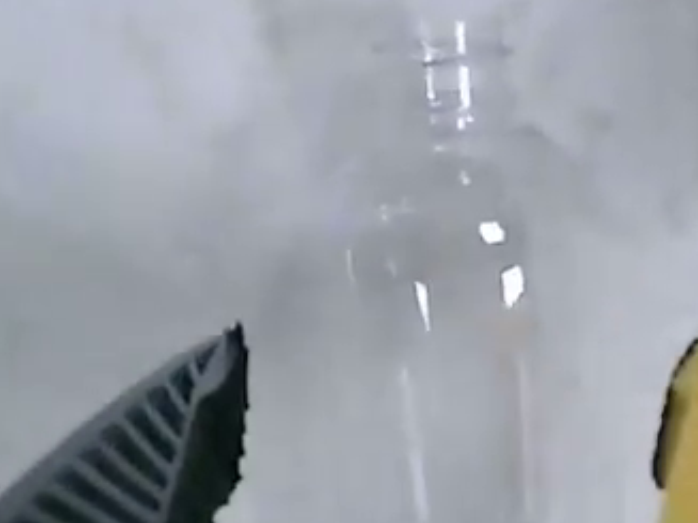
What's the distance from my viewpoint to the spot at pixel (22, 199), in cm?
16.9
Estimate the distance from the camera to the spot at pixel (603, 295). Report lengths in cm.
16.4
From the camera, how far is the spot at pixel (205, 287), in cm?
17.0
depth of the spot at pixel (696, 152)
Report lengths in cm.
15.8
